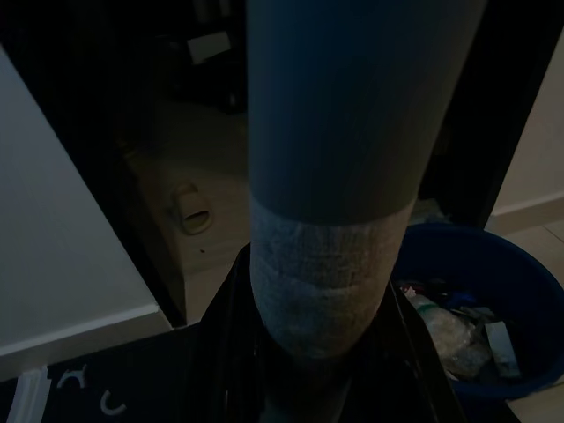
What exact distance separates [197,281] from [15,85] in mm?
588

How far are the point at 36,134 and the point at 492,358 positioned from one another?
717 millimetres

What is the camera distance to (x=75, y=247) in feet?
1.98

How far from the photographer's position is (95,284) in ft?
2.22

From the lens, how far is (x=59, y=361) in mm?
784

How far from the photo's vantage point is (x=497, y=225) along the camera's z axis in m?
0.85

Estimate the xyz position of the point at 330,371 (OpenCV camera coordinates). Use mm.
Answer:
(9, 31, 69)

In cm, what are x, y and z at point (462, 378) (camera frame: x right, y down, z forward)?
(25.4, 24.1, 50.5)

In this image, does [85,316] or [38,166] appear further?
[85,316]

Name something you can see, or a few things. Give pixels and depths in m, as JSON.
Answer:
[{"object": "handle", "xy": [344, 175], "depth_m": 0.053}]

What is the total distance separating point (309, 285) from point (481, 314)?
2.106 feet

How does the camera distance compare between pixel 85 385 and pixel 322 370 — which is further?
pixel 85 385

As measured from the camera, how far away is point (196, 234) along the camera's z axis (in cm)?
101.6

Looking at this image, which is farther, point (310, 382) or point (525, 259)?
point (525, 259)

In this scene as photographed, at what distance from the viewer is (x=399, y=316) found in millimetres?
68

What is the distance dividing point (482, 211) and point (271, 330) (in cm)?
88.0

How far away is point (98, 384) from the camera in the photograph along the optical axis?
29.14 inches

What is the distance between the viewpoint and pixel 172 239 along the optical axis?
1.01m
